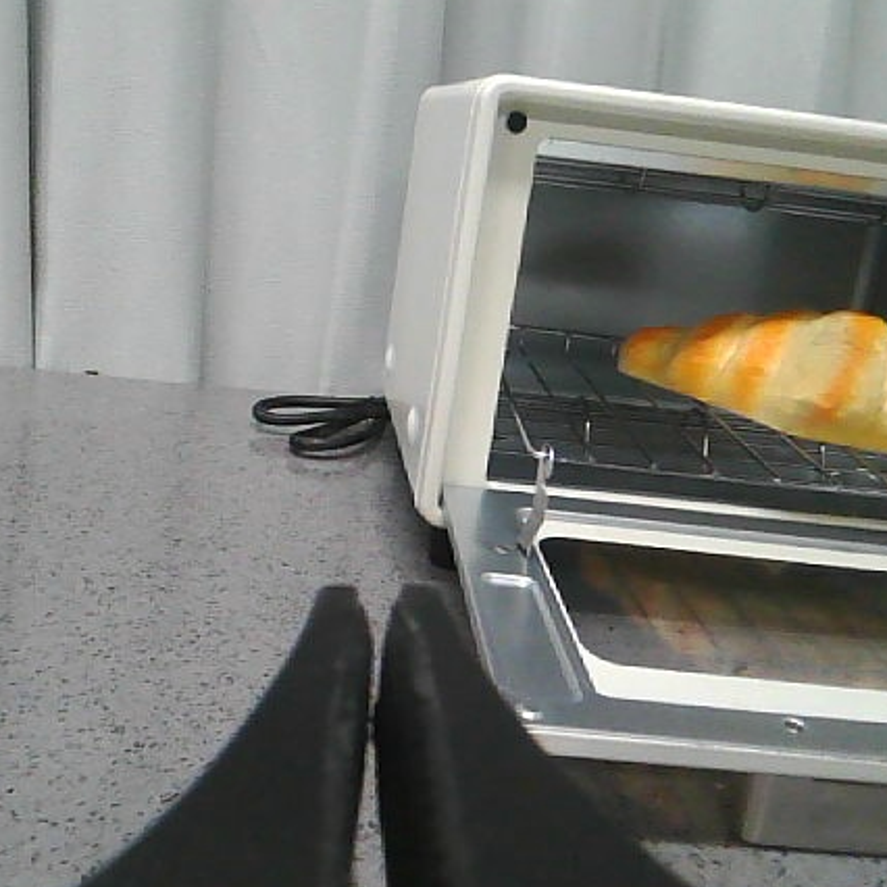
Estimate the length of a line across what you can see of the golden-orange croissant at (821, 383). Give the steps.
Actual size ≈ 5.5 cm
Opposite edges: (812, 437), (835, 312)
Size in the image = √((835 - 812)² + (437 - 312)²) = 127 px
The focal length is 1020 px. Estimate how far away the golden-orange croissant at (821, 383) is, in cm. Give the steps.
Distance from the camera = focal length × actual size / size in the image = 1020 × 5.5 / 127 = 44.2 cm
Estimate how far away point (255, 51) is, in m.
0.641
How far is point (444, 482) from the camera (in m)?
0.418
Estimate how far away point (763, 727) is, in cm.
28.2
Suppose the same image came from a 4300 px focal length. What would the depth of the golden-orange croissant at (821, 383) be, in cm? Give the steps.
Distance from the camera = focal length × actual size / size in the image = 4300 × 5.5 / 127 = 186.2 cm
